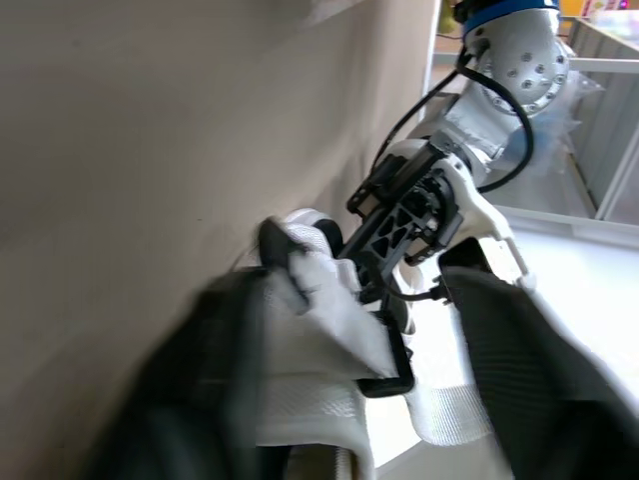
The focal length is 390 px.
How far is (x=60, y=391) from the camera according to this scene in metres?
0.079

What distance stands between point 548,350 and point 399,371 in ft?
0.152

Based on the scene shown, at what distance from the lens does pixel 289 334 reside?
94 mm

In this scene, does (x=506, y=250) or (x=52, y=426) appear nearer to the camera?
(x=52, y=426)

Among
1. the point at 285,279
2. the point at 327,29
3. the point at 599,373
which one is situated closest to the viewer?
the point at 599,373

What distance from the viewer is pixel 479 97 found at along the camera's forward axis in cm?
25.1

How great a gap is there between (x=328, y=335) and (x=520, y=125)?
0.231 metres

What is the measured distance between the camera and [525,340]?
71 mm

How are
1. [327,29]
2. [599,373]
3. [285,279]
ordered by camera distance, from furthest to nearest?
[327,29], [285,279], [599,373]

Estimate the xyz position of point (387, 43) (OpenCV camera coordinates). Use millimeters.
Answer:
(54, -160, 313)

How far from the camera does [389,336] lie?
0.118 meters

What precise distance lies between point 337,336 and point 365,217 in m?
0.131

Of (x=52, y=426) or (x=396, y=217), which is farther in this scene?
(x=396, y=217)

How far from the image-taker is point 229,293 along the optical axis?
0.304ft

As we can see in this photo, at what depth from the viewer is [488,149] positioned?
0.847ft

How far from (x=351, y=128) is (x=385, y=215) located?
0.079 m

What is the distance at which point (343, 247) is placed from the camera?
209 mm

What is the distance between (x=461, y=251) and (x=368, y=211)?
0.063 m

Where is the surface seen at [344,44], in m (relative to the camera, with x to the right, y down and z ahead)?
(0.013, -0.108, 0.212)

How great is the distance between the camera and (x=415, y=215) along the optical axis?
215 mm

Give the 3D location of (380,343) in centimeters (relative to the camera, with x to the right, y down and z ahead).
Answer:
(1.7, 2.9, 11.1)

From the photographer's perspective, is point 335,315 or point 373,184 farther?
point 373,184

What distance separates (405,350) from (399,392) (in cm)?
1.5
